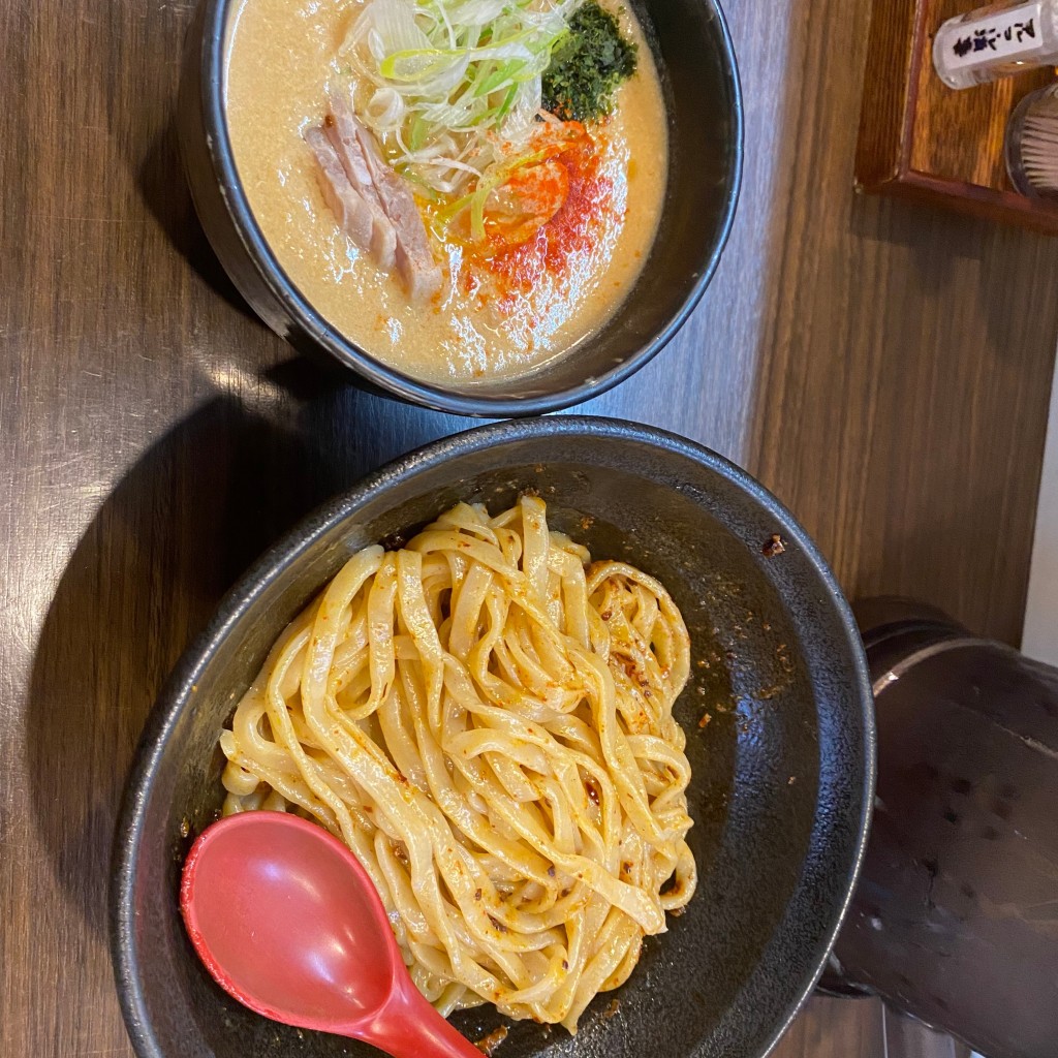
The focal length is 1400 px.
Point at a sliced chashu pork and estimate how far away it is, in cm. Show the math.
Location: (378, 204)
Endpoints: (332, 95), (429, 297)
Size in the image = sqrt((429 - 332)^2 + (297 - 95)^2) = 224 px
Actual size: about 6.5 cm
Depth = focal length * actual size / size in the image = 1400 * 6.5 / 224 = 40.6 cm
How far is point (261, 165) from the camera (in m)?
0.392
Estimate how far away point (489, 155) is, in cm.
42.1
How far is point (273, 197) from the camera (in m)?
0.395
